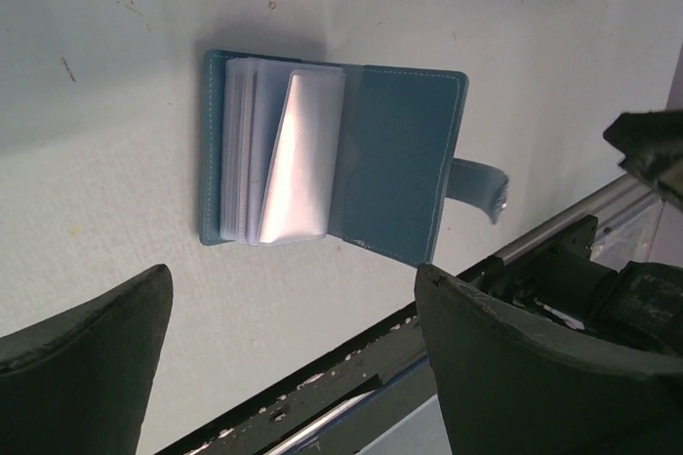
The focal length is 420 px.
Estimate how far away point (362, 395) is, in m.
0.373
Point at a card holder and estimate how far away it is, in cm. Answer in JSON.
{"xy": [387, 172], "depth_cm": 22.3}
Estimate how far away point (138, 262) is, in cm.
22.6
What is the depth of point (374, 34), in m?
0.256
